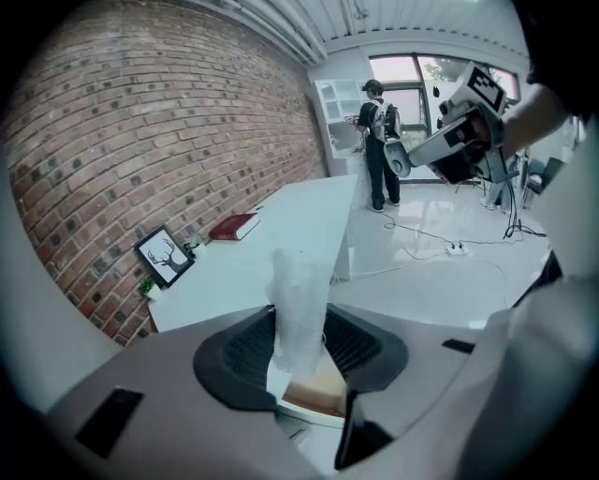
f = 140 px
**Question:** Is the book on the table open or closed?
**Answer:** The book is closed.

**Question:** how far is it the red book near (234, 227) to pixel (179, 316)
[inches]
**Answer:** ~15.2 inches

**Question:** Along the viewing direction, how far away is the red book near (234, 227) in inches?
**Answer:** ~22.4 inches

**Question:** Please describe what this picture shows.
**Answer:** A fisheye view shows a gripper holding a whitish translucent item near a white table beside a brick wall, with a person standing farther back in a bright room.

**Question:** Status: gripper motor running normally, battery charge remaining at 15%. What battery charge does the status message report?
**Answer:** The status message reports a battery charge of 15%.

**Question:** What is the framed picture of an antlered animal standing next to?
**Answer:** It is next to a small green plant, by the brick wall.

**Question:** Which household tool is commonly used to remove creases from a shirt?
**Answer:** A clothes iron.

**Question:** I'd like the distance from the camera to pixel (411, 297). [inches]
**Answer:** ~32.0 inches

